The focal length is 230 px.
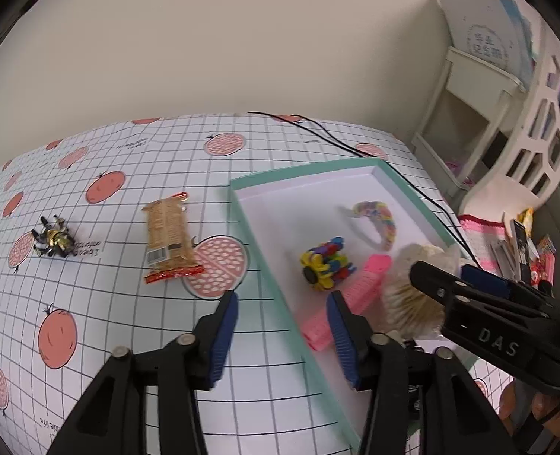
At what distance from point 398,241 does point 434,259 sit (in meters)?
0.084

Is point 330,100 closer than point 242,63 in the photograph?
No

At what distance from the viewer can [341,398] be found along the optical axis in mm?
141

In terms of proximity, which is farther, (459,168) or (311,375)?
(459,168)

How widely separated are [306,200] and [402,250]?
13.1cm

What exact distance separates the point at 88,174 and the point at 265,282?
333 millimetres

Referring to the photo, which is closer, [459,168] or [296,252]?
[296,252]

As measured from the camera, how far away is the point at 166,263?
0.575 ft

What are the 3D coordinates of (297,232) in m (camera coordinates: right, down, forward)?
(0.018, 0.005, 0.239)

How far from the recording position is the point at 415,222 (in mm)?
278

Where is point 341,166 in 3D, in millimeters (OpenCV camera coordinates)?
(83, -83, 297)

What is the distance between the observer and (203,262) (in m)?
0.206

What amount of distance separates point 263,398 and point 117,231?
0.227m

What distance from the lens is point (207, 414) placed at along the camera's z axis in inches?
4.83

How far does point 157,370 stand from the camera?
6.1cm

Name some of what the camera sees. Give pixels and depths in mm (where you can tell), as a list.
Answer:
- snack pack (169, 241): 186 mm
- small gold toy (55, 238)
- tray (267, 269): 181 mm

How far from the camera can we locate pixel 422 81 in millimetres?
388

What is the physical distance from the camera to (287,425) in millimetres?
125
